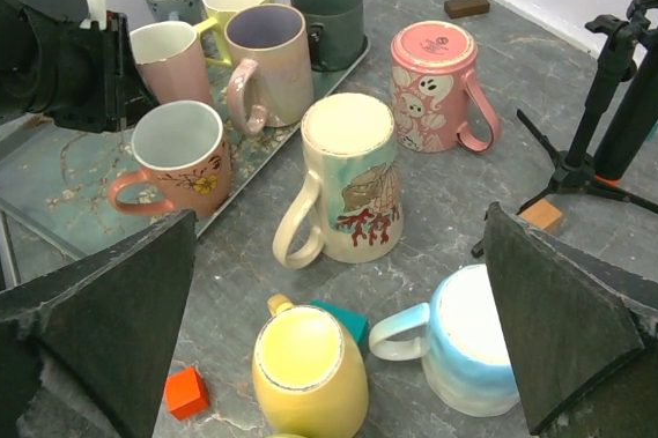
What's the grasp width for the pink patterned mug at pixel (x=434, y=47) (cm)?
8.6 centimetres

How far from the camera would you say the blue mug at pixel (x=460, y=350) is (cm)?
32.1 centimetres

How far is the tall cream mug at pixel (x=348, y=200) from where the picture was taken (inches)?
16.0 inches

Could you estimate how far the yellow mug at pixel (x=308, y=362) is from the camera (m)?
0.307 metres

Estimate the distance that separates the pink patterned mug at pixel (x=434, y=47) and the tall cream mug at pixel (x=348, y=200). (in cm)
19.0 centimetres

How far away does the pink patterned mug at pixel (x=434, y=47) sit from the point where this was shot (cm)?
49.5 centimetres

